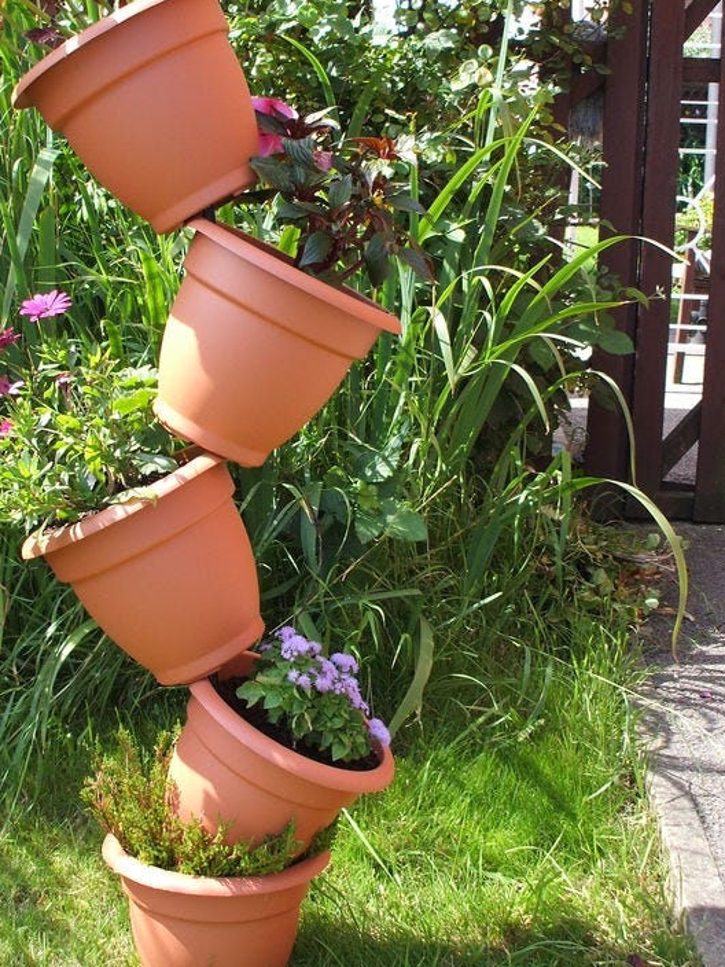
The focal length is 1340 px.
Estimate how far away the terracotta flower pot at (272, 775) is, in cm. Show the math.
Opposite edges: (187, 704), (390, 784)
Physical size ~ 30.0 cm
Apparent size = sqrt((390 - 187)**2 + (784 - 704)**2) = 218 px
Distance from the camera = focal length * physical size / apparent size = 1340 * 30.0 / 218 = 184.4 cm
